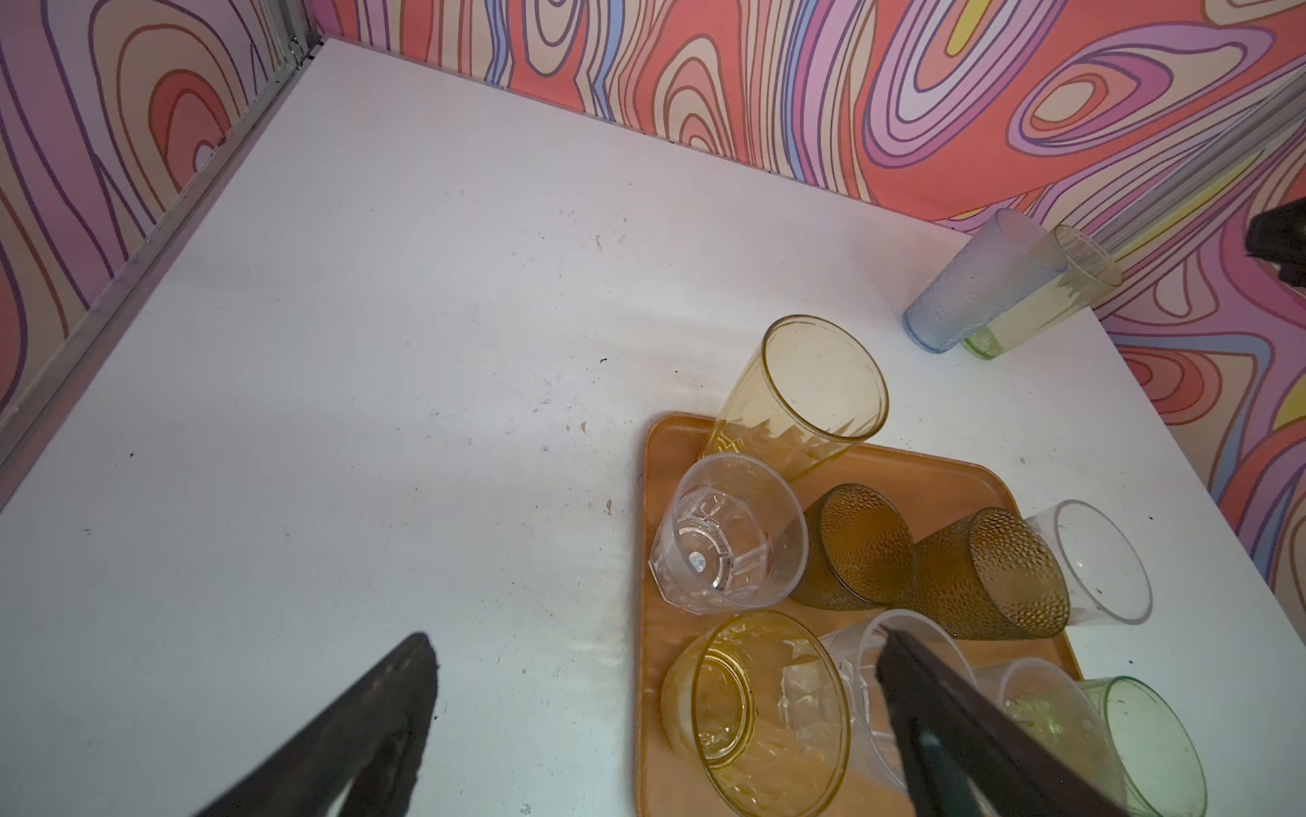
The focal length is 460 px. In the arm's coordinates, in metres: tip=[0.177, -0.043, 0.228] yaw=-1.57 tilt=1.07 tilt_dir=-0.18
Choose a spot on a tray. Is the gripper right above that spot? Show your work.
Tray: pixel (936, 489)
Going straight down, the gripper lands at: (534, 702)
Gap right in the image ≈ 0.360 m
Gap up in the image ≈ 0.162 m
Image right, in the arm's axes = (cos(yaw), sin(yaw)) = (cos(-1.57), sin(-1.57)) = (0.001, -1.000)
Image up, in the arm's axes = (-sin(yaw), cos(yaw)) = (1.000, 0.001)
Move = gap right · image right + gap up · image up = 0.360 · (0.001, -1.000) + 0.162 · (1.000, 0.001) = (0.162, -0.360) m
New position = tip + move = (0.177, -0.043) + (0.162, -0.360) = (0.339, -0.403) m
Distance to move = √(0.162² + (-0.360)²) = 0.395 m
Lined up (within 0.02 m)? 0.395 ≥ 0.02, so no
